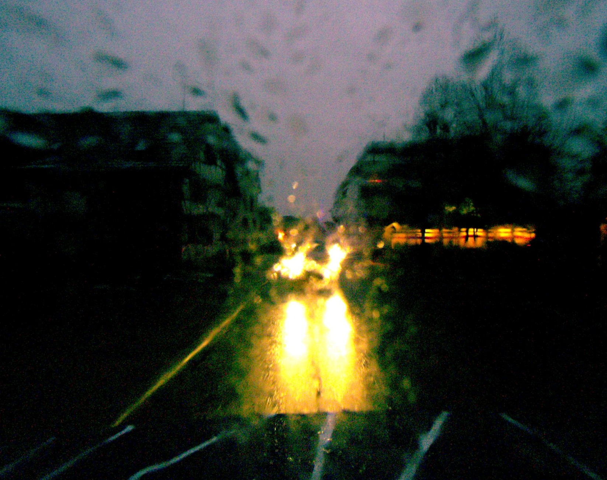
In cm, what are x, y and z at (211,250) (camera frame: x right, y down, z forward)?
(-538, 65, 2017)

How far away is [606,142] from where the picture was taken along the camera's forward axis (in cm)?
1451

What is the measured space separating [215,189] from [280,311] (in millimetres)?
14507

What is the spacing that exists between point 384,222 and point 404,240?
3791 mm

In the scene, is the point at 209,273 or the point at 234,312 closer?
the point at 234,312

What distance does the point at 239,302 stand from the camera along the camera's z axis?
950 centimetres

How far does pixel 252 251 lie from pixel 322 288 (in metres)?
17.9

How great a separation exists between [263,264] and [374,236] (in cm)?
1992

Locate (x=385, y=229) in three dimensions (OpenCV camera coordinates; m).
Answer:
(9.84, -1.32, 39.85)

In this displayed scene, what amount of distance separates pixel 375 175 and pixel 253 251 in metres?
19.2

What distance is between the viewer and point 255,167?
30.9 meters

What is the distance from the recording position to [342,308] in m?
8.36

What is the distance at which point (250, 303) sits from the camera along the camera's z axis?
9.40 metres

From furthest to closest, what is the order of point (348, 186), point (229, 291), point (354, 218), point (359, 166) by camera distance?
point (348, 186), point (354, 218), point (359, 166), point (229, 291)

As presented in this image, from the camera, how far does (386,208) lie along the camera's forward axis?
40114 mm

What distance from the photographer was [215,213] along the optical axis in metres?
20.9

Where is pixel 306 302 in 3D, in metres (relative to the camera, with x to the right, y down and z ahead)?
(0.07, 1.72, 9.27)

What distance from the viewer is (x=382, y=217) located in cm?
4009

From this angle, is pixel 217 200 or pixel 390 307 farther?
pixel 217 200

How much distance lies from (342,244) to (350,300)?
5708 cm

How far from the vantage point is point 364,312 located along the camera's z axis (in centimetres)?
771

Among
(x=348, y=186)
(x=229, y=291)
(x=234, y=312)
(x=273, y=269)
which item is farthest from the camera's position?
(x=348, y=186)

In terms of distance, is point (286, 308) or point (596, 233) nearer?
point (286, 308)
